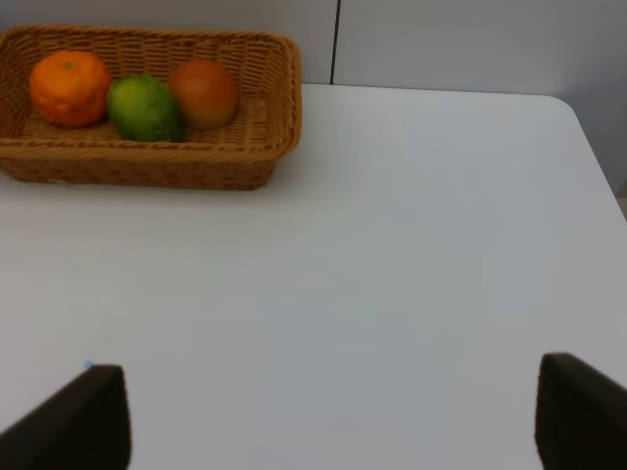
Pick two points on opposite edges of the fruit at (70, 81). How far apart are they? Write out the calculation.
Actual size ≈ 7.0 cm
Endpoints: (70, 51), (70, 126)
Apparent size = 126 - 51 = 75 px
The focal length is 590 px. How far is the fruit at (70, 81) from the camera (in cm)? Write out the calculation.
Distance = focal length * actual size / apparent size = 590 * 7.0 / 75 = 55.1 cm
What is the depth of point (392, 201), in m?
0.549
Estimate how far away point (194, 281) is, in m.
0.471
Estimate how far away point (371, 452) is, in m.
0.381
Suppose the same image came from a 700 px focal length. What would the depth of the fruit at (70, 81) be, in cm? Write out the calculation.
Distance = focal length * actual size / apparent size = 700 * 7.0 / 75 = 65.3 cm
